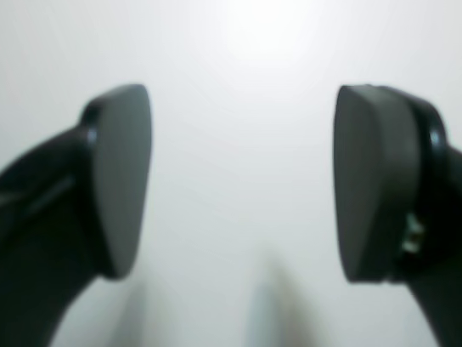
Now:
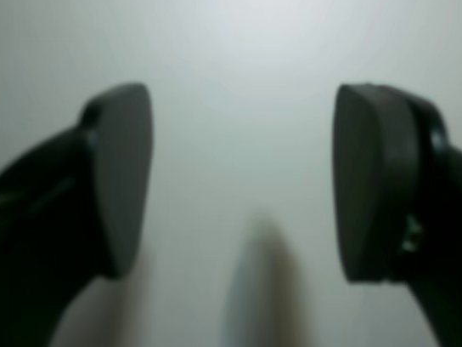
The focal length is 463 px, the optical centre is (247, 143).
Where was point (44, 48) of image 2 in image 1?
hidden
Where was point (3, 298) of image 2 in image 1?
on the gripper
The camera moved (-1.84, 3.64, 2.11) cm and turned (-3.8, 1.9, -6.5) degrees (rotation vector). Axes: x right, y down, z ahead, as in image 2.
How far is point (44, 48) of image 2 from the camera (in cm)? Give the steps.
Same point in image 1: hidden, so can't triangulate
Depth: about 18.8 cm
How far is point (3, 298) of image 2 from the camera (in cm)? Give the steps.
Same point in image 1: it moves with the camera, so can't triangulate
Depth: about 6.6 cm
